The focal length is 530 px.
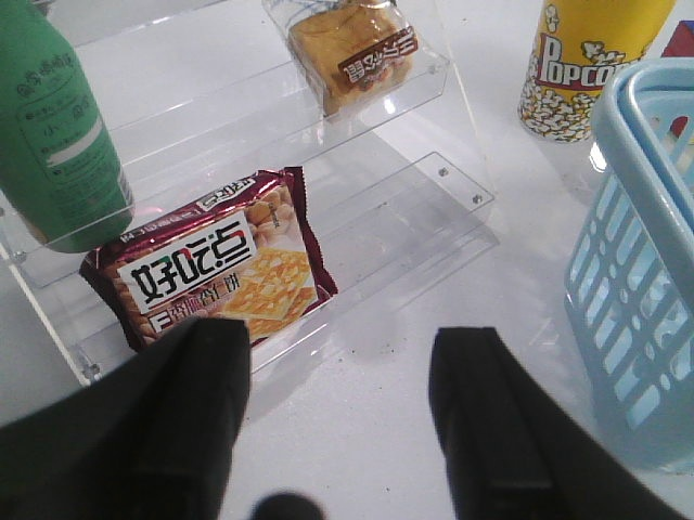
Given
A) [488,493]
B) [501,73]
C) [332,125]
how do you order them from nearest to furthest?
1. [488,493]
2. [332,125]
3. [501,73]

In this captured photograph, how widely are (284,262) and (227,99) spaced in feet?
1.023

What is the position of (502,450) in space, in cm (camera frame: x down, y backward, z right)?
(3.1, -7.8, 2.2)

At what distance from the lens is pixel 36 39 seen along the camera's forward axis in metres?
0.252

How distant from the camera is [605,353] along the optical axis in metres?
0.369

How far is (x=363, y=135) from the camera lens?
1.886 feet

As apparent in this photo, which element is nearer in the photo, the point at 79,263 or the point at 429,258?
the point at 79,263

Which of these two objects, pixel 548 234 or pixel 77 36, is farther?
pixel 77 36

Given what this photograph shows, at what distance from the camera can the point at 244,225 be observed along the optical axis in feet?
1.100

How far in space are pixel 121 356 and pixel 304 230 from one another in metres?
0.167

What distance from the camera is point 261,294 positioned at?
0.366 metres

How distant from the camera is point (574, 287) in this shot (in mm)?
417

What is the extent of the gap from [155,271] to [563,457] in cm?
27.6

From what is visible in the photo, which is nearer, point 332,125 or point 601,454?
point 601,454

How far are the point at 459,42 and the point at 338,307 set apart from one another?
0.434 meters

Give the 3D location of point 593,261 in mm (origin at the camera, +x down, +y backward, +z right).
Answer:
(18, -377, 173)

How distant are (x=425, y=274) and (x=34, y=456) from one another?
40.4 centimetres

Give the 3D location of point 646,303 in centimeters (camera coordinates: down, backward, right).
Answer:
(3.9, -31.1, 17.3)

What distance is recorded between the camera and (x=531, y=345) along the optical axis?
415mm

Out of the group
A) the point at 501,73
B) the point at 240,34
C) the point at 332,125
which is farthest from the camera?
the point at 240,34

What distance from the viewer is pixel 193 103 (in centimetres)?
60.0

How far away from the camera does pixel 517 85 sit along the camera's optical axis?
63.6 centimetres

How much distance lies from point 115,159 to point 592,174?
0.442 m
